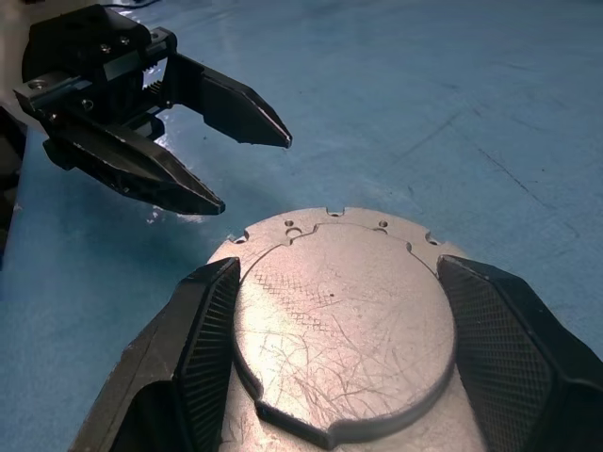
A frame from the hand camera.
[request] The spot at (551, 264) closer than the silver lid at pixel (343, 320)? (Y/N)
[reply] N.
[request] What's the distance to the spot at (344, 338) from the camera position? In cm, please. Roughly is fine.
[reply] Approximately 9 centimeters.
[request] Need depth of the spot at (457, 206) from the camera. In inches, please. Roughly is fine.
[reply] Approximately 7 inches.
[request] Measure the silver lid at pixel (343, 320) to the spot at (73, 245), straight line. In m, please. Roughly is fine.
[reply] Approximately 0.15 meters.
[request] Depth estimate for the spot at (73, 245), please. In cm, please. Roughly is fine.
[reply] Approximately 18 centimeters.
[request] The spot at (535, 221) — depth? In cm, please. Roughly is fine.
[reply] Approximately 17 centimeters.
